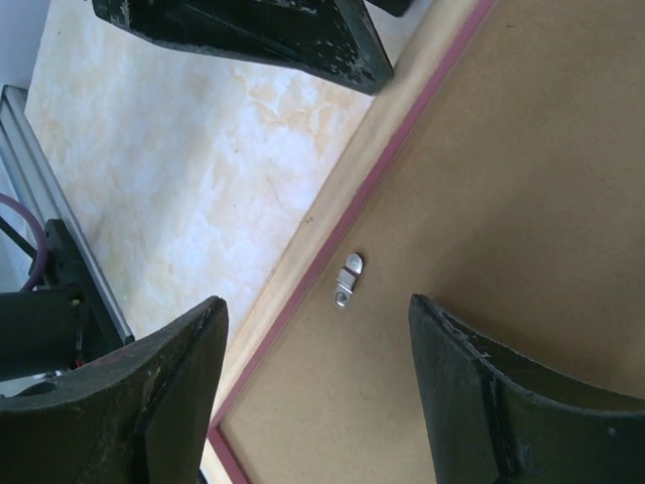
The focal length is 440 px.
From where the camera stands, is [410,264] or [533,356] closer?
[533,356]

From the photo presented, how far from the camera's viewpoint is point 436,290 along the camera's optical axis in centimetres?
15.1

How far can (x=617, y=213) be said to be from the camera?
11.9 cm

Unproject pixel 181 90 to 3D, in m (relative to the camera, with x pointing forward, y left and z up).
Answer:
(0.266, 0.086, 0.092)

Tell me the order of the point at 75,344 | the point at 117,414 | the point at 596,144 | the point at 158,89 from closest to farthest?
the point at 117,414 → the point at 596,144 → the point at 158,89 → the point at 75,344

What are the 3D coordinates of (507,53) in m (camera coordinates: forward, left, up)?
(0.138, -0.059, 0.060)

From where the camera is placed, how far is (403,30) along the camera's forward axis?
0.17 meters

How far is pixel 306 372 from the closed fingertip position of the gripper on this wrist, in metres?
0.06

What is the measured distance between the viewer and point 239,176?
0.23 metres

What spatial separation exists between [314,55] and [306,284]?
9.4 centimetres

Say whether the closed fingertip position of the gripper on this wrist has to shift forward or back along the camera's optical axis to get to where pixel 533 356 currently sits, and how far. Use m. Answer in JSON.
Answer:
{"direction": "back", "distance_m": 0.019}

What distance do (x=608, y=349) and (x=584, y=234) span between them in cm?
3.3

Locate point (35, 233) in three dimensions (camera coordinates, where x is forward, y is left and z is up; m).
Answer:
(0.342, 0.224, 0.007)

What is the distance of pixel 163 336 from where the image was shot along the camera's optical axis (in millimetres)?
105

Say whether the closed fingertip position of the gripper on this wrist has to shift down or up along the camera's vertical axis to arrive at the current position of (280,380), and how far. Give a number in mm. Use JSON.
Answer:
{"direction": "down", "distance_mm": 43}

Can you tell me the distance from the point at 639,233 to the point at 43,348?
1.141ft

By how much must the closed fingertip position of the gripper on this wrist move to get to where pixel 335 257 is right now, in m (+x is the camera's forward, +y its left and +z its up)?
(0.033, -0.007, 0.015)

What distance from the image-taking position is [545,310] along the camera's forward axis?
0.424 feet

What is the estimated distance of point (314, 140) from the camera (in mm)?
197

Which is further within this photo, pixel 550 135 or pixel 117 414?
pixel 550 135

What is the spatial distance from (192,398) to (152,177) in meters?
0.21

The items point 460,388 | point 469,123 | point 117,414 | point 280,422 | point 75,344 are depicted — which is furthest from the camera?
point 75,344

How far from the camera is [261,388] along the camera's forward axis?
214 mm

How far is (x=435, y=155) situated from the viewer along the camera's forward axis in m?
0.15

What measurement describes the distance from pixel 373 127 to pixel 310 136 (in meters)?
0.05

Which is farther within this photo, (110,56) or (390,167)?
(110,56)

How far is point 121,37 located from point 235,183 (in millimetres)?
173
